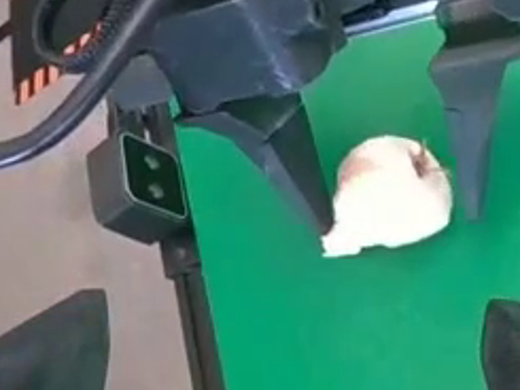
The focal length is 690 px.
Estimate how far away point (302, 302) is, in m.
0.314
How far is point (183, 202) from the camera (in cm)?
37.2
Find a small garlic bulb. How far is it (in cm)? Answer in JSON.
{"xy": [393, 198], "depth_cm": 26.5}
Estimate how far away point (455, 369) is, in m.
0.267
